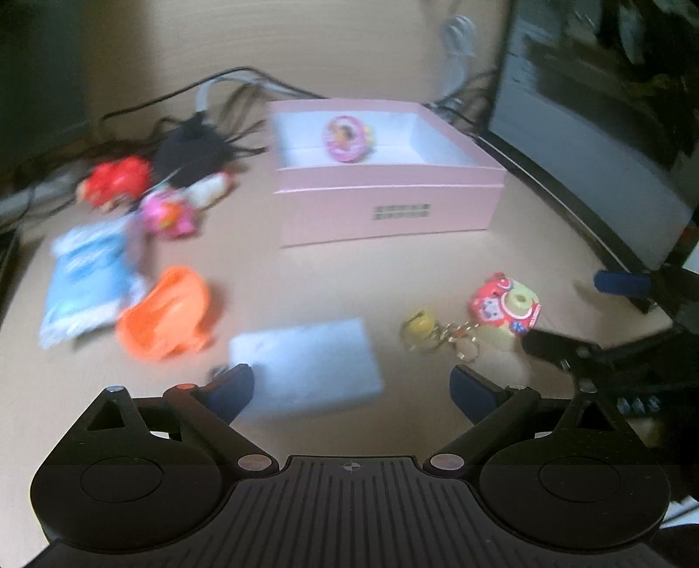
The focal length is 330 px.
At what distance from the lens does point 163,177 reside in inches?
10.05

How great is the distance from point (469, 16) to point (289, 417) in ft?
1.752

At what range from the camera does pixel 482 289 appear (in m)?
0.202

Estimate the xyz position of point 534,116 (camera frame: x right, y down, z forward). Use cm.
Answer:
(22.1, -20.7, 31.5)

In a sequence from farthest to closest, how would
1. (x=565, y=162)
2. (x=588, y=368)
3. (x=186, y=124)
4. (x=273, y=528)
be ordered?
(x=565, y=162) > (x=186, y=124) > (x=588, y=368) > (x=273, y=528)

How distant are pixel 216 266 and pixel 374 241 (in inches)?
4.82

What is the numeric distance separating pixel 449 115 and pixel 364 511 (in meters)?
0.508

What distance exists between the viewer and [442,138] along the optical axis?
1.038 feet

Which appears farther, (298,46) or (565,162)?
(298,46)

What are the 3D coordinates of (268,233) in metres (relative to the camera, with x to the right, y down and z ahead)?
(-0.068, -0.043, 0.255)

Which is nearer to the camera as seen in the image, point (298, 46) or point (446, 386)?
point (446, 386)

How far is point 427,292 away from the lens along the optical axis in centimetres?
22.3

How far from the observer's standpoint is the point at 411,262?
9.60 inches

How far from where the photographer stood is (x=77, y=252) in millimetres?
164

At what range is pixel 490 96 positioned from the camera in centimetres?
37.5

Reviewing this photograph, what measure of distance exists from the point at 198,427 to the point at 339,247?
0.192 meters

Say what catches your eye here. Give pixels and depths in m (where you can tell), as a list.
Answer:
- white flat box (313, 367)
- round pink toy (347, 139): 0.327 m
- wooden desk (437, 280): 0.233 m
- orange toy (164, 313): 0.168 m
- pink box (385, 206): 0.238 m

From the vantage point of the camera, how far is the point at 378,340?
0.633 feet
